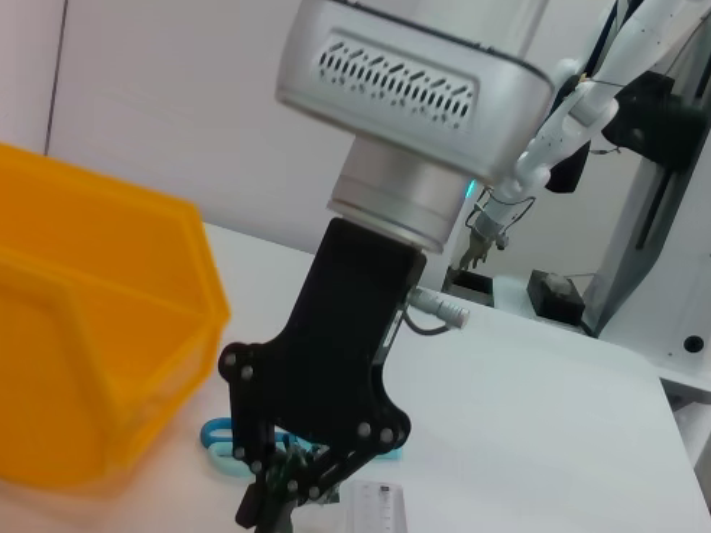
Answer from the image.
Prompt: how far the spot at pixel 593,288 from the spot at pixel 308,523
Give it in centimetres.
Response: 191.8 centimetres

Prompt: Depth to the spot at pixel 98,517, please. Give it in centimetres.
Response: 42.7 centimetres

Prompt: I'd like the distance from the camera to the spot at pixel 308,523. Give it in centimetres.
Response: 46.0 centimetres

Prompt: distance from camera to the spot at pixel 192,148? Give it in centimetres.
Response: 82.6 centimetres

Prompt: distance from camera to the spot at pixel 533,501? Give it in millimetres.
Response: 530 millimetres

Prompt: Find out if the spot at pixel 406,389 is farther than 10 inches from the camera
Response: Yes

